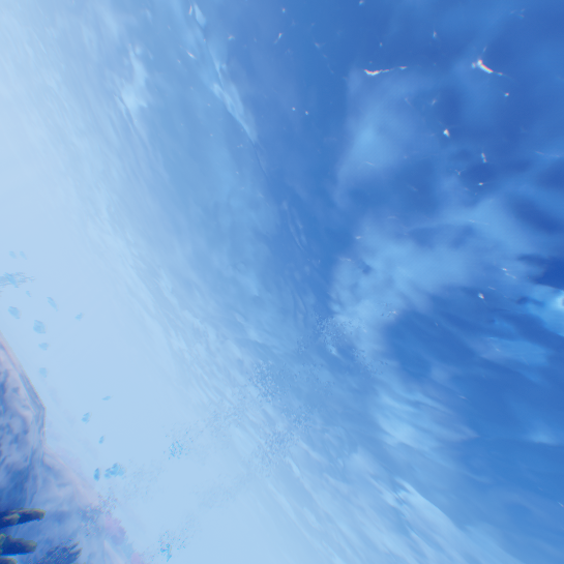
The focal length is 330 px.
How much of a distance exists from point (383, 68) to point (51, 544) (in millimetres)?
13760

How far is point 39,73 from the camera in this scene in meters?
30.7

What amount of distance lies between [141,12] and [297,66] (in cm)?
975

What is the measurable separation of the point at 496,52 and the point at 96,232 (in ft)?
155

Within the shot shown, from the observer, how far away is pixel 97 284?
66643 mm

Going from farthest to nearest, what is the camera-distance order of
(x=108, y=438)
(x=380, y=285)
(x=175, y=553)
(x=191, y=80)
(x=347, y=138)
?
(x=108, y=438)
(x=175, y=553)
(x=191, y=80)
(x=380, y=285)
(x=347, y=138)

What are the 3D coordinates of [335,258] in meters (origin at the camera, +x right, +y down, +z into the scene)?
(2.10, -0.91, 12.68)

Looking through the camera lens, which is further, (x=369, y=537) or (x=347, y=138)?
(x=369, y=537)

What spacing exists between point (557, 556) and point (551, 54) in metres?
15.4

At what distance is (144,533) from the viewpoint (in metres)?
40.1

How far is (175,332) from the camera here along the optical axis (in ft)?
123

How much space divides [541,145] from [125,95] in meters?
21.2

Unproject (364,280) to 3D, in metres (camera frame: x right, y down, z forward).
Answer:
(3.07, -0.03, 12.07)

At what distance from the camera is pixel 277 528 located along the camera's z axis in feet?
150

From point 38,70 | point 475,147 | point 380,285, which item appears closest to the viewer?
point 475,147

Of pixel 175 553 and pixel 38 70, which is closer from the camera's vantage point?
pixel 38 70

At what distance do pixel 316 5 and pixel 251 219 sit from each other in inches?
337

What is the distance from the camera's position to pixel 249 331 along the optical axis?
72.2 feet

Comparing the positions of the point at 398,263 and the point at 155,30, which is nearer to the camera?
the point at 398,263

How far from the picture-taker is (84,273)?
75091 millimetres

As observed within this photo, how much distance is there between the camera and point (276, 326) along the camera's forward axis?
61.8 ft

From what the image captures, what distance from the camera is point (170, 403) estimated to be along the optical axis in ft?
226

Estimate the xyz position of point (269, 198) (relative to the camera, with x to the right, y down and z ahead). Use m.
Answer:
(-0.50, -3.54, 14.09)
